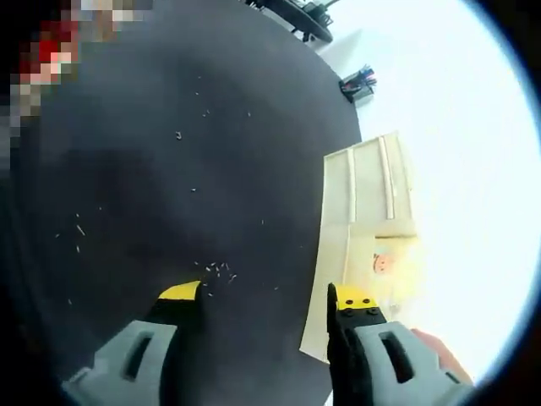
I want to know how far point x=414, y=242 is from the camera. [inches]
9
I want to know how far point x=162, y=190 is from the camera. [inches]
6
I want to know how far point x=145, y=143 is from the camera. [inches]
5
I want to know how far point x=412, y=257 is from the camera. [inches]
9
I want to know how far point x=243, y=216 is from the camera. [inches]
8
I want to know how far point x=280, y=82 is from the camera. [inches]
11
